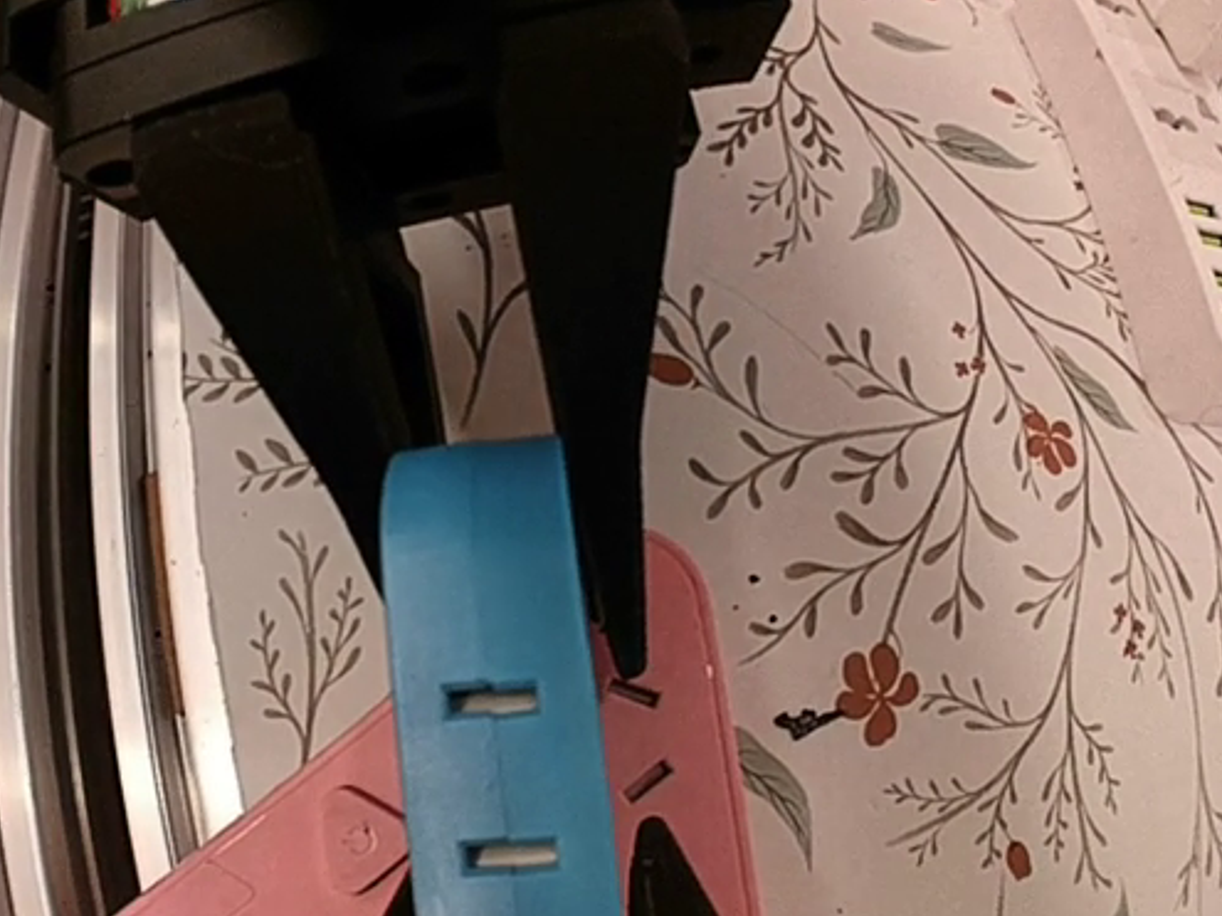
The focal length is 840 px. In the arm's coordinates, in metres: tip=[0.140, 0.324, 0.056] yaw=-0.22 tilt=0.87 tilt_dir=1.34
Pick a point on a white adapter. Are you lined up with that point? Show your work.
White adapter: at (1213, 277)
Going straight down, the gripper lands at: (544, 857)
Error right in the picture ~ 0.163 m
Error up in the picture ~ 0.101 m
Picture right, in the arm's axes = (cos(yaw), sin(yaw)) = (cos(-0.22), sin(-0.22)) = (0.976, -0.218)
Picture up, in the arm's axes = (-sin(yaw), cos(yaw)) = (0.218, 0.976)
Move = error right * picture right + error up * picture up = 0.163 * (0.976, -0.218) + 0.101 * (0.218, 0.976) = (0.181, 0.063) m
New position = tip + move = (0.140, 0.324) + (0.181, 0.063) = (0.321, 0.387) m
Length of the move = sqrt(0.181**2 + 0.063**2) = 0.192 m
Lined up (within 0.02 m)? 0.192 >= 0.02, so no
